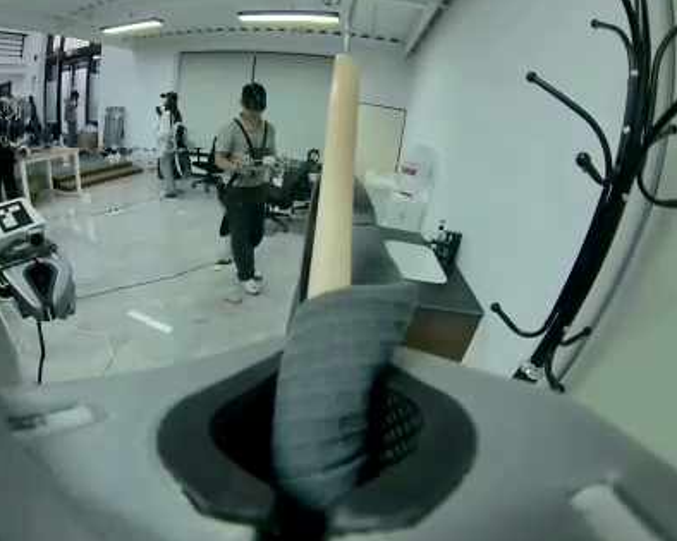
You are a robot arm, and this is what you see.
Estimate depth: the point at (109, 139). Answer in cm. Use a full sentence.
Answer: Seen from the camera, the point at (109, 139) lies at a depth of 413.9 centimetres.
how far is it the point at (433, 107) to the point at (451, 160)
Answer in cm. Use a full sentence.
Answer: The distance separating the point at (433, 107) and the point at (451, 160) is roughly 92.9 centimetres.
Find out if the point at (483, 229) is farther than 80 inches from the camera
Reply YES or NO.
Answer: NO
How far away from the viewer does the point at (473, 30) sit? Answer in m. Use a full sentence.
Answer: From where the picture was taken, the point at (473, 30) is about 1.146 metres away.
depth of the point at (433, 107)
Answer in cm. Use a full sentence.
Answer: The estimated depth of the point at (433, 107) from the camera is 208.4 centimetres.
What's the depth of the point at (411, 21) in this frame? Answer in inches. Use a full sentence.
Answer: Seen from the camera, the point at (411, 21) lies at a depth of 90.2 inches.
